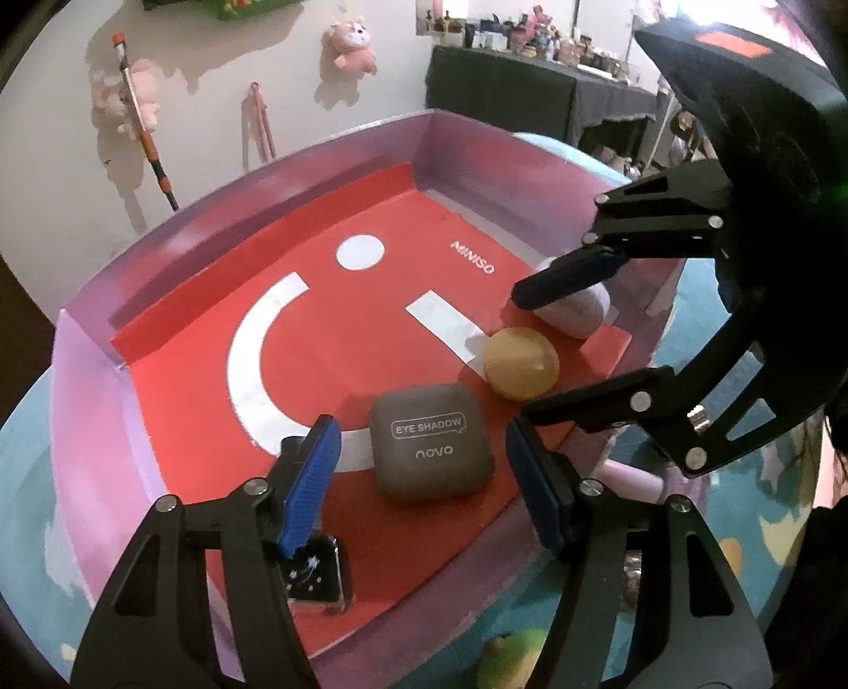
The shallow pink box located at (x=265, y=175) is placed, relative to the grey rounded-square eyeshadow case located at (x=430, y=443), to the left in this shot.
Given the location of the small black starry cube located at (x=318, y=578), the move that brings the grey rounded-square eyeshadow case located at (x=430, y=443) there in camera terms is 4.0 cm to the left, 4.3 cm down and 3.6 cm back.
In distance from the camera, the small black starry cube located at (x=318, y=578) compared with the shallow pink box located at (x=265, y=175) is closer.
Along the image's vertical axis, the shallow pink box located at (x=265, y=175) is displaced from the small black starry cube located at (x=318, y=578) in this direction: up.
